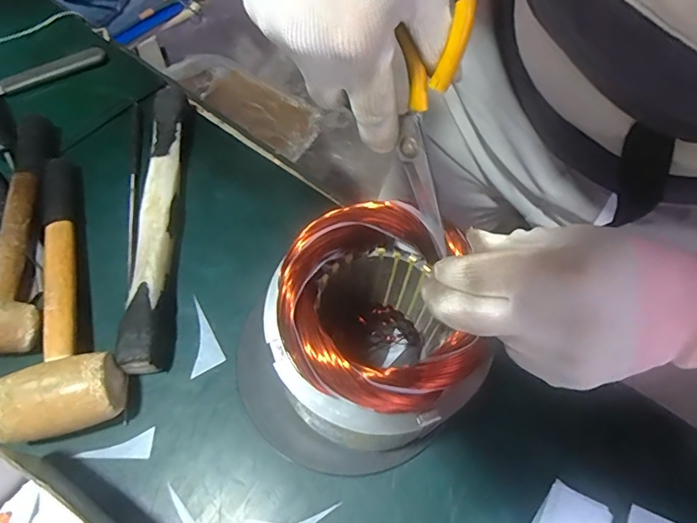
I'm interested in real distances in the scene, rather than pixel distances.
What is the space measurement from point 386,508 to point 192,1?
1244mm

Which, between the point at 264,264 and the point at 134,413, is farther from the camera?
the point at 264,264

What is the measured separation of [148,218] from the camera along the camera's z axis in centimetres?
48.8

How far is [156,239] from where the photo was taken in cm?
47.4

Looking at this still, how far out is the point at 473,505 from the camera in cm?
39.9

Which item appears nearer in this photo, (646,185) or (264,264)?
(646,185)

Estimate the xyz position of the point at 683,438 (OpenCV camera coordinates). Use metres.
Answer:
(0.285, 0.151, 0.415)

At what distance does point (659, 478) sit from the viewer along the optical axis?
15.90 inches

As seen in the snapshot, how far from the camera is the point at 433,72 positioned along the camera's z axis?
0.860ft

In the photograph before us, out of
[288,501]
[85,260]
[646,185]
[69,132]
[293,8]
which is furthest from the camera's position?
[69,132]

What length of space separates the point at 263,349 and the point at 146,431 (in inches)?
4.66

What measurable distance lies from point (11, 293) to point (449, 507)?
16.67 inches

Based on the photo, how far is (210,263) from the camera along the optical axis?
49.8 centimetres

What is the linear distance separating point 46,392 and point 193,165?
272 millimetres

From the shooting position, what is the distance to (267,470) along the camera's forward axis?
0.416 meters

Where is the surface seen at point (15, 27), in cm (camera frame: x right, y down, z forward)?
(-43.7, -30.8, 65.8)

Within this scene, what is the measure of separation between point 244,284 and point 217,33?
5.512 feet

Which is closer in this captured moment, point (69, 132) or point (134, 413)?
point (134, 413)

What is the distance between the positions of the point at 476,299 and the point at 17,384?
1.160 ft

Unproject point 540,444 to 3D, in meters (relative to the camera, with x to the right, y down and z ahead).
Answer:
(0.162, 0.155, 0.416)

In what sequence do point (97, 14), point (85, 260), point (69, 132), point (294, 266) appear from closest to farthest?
point (294, 266) < point (85, 260) < point (69, 132) < point (97, 14)

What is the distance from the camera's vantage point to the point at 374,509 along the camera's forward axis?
401mm

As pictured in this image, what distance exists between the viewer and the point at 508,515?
39.5 cm
